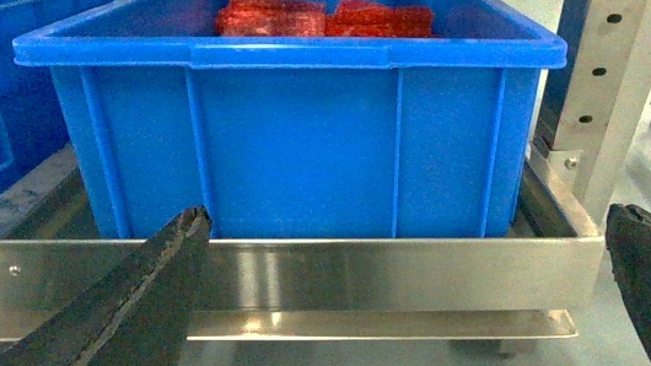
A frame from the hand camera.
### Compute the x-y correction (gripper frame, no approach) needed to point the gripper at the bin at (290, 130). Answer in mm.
58 mm left, 103 mm down

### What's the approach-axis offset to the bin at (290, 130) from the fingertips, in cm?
approximately 20.3 cm

